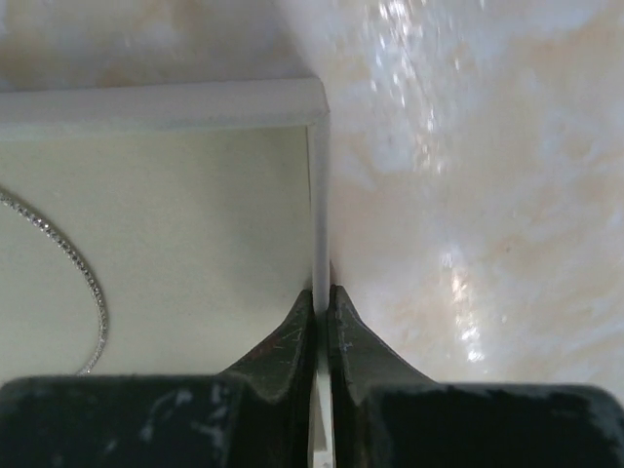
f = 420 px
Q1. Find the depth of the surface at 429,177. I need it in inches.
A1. Estimated at 5.1 inches.

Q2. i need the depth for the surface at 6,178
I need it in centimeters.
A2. The camera is 12.1 centimeters from the surface at 6,178.

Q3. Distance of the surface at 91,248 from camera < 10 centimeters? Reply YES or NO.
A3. NO

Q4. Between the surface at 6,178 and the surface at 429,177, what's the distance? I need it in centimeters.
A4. Estimated: 12.2 centimeters.

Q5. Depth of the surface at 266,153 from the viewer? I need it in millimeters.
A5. Roughly 120 millimeters.

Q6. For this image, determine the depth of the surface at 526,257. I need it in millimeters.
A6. Its depth is about 149 millimeters.

